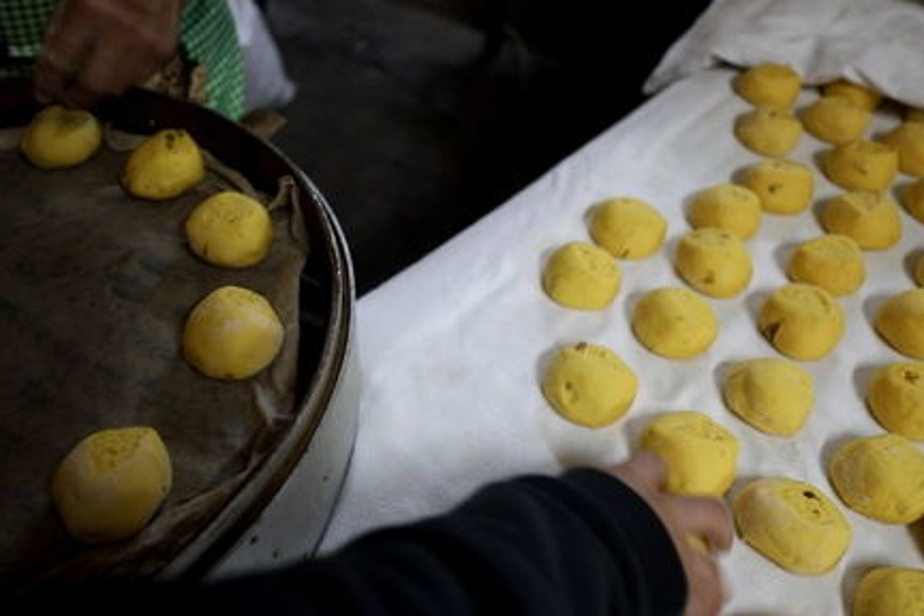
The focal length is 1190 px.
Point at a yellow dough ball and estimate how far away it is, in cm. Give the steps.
Location: (112, 484)
Edges: (67, 527), (161, 439)
Size in pixels = √((161 − 67)² + (527 − 439)²) = 129 px
Actual size ≈ 7.2 cm
Depth = focal length × actual size / size in pixels = 1190 × 7.2 / 129 = 66.4 cm
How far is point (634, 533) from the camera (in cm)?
61.4
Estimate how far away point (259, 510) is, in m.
0.629
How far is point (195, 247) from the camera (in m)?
0.813
